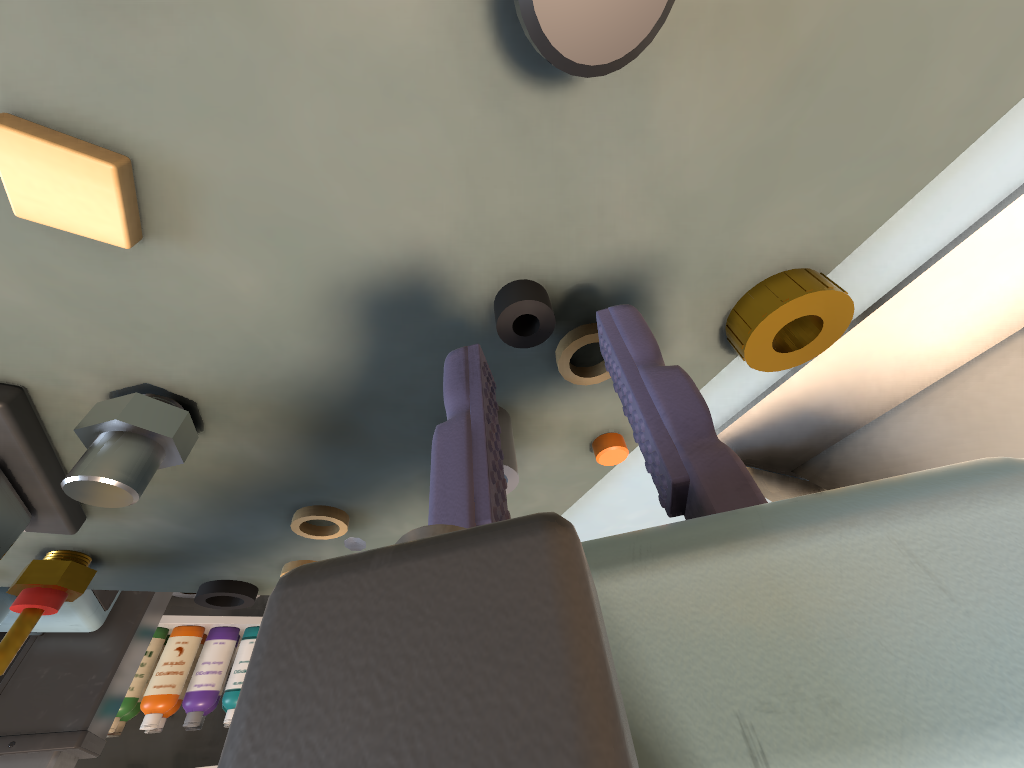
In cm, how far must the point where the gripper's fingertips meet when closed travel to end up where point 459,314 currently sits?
2.5

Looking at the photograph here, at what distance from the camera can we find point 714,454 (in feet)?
0.237

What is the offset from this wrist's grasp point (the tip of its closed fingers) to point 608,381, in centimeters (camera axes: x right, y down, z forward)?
(4.8, 0.6, 4.7)

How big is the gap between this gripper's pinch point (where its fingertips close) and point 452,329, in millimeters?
27

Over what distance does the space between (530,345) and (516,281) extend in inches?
0.84

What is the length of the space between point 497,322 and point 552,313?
17 millimetres

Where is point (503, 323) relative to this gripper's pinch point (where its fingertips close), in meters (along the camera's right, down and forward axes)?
(0.004, -0.012, 0.005)

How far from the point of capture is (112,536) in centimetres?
21.1

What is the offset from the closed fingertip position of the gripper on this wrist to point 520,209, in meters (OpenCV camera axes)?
(0.009, -0.042, -0.008)

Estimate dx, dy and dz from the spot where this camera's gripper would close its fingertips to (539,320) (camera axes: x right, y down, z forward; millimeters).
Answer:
(16, -13, 5)

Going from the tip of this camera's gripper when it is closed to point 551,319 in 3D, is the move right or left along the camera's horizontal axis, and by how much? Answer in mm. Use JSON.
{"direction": "right", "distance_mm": 19}

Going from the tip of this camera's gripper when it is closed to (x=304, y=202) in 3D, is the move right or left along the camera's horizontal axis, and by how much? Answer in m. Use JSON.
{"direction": "left", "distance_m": 0.048}

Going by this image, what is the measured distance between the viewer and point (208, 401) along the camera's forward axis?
150 mm

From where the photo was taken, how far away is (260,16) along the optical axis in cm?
7.8

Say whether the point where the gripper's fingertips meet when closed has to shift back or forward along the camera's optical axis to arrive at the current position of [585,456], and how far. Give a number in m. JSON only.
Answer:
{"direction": "forward", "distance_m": 0.086}

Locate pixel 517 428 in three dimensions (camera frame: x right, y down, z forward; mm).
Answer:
(3, 21, 181)

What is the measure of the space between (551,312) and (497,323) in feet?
0.057

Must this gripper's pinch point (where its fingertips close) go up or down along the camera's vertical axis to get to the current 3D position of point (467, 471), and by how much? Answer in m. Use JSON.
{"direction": "down", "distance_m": 0.025}

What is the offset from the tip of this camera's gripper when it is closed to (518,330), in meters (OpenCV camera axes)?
(0.009, -0.011, 0.011)

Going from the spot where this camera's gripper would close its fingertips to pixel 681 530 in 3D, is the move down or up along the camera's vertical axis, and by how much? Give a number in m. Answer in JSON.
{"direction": "down", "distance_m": 0.027}
